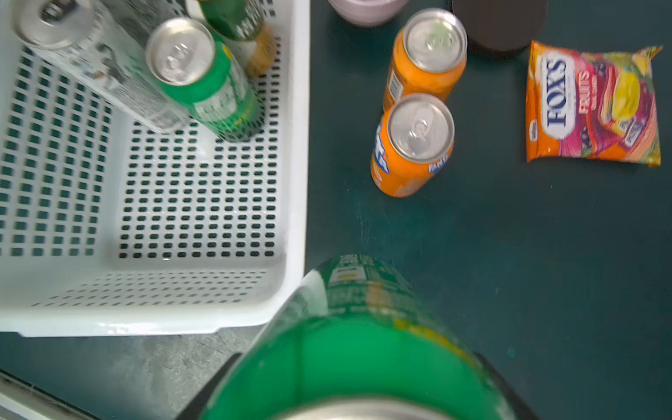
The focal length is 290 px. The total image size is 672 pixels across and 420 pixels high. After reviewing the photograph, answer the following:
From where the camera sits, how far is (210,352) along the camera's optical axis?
32.5 cm

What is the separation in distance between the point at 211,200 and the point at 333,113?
0.578 feet

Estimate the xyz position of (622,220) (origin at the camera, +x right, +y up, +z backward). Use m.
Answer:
(0.351, -0.012, -0.340)

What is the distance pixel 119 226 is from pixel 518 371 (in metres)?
0.473

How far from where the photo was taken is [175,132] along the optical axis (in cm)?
35.8

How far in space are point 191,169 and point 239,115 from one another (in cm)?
10.1

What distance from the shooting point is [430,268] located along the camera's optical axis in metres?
0.334

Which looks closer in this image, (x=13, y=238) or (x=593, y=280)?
(x=13, y=238)

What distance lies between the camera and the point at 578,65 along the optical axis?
0.335 metres

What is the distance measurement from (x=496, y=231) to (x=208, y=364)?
0.356 meters

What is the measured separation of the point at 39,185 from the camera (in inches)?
10.99

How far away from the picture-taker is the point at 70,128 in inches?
11.94

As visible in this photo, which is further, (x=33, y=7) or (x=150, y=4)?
(x=150, y=4)

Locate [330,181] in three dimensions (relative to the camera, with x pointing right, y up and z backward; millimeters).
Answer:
(-5, 33, -351)

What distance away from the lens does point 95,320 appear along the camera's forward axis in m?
0.225

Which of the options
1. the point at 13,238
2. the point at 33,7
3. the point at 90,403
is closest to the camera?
the point at 33,7

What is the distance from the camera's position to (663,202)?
1.124ft

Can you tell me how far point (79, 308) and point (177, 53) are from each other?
202 millimetres

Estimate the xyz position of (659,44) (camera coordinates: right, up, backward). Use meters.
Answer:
(0.441, 0.210, -0.373)

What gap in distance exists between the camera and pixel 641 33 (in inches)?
14.81

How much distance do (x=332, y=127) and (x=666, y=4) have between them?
1.629 ft

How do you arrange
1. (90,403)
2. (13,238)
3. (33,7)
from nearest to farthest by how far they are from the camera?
(33,7)
(13,238)
(90,403)

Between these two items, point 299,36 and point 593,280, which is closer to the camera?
point 299,36
